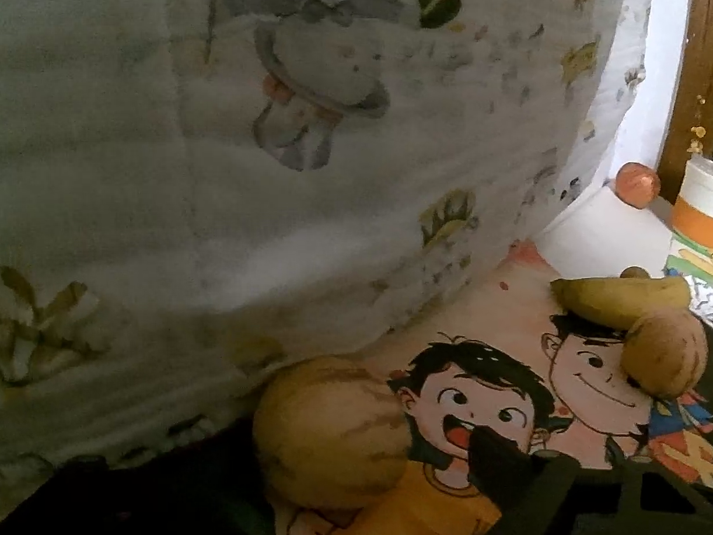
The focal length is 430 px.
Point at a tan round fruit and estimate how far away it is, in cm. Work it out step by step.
Pixel: (331, 433)
Edges: (259, 459), (402, 411)
Span in pixels = sqrt((402 - 259)^2 + (459 - 411)^2) = 151 px
Real span: about 4.7 cm
Depth = focal length * real span / span in pixels = 430 * 4.7 / 151 = 13.4 cm
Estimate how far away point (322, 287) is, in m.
0.12
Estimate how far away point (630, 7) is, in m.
0.24
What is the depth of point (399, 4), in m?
0.08
